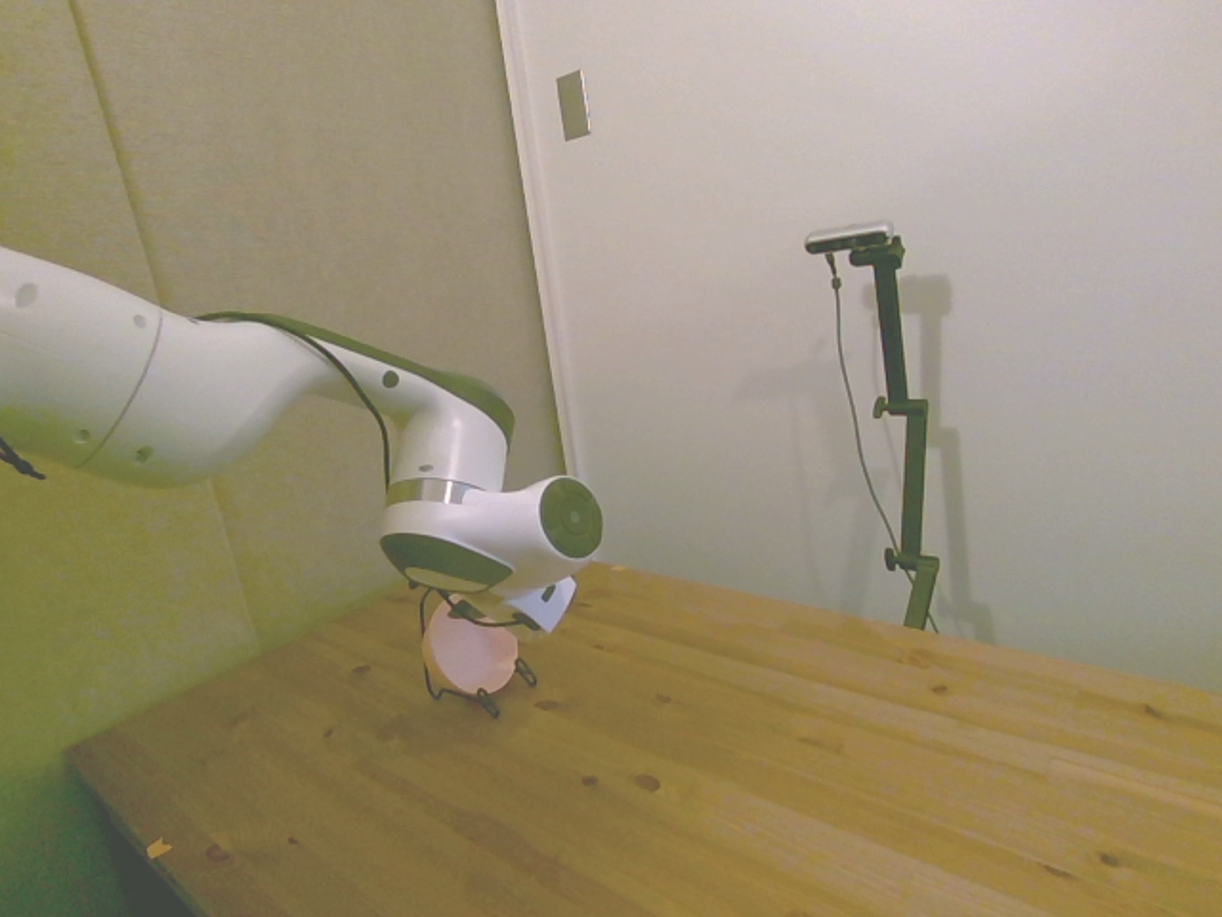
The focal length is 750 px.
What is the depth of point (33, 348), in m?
0.39
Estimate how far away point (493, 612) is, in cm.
79.6
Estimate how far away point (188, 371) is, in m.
0.44
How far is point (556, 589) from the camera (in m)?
0.75
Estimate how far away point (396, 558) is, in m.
0.60
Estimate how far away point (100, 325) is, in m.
0.41
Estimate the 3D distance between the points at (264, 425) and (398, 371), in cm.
13.0
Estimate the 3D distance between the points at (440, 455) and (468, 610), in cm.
29.0
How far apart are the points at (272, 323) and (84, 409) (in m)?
0.14
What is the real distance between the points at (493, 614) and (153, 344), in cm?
45.3
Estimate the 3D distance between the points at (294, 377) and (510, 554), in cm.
21.3
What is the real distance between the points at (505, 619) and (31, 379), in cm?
49.7
